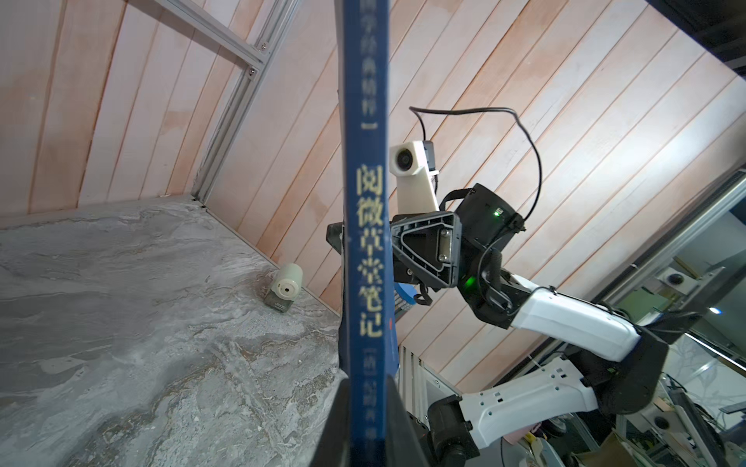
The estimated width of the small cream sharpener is six centimetres.
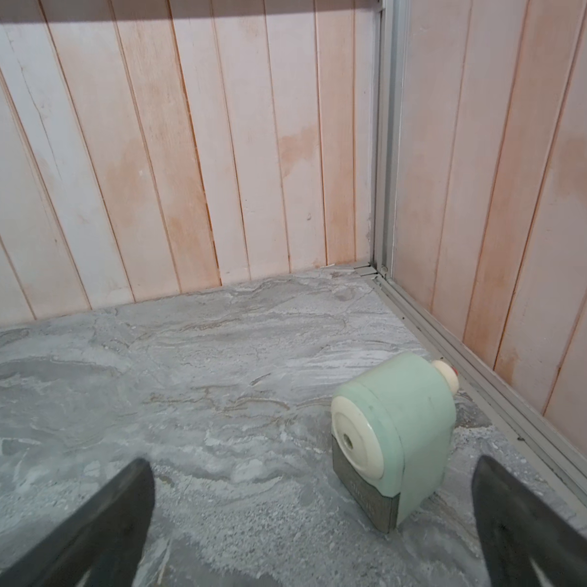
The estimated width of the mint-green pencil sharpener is eight centimetres.
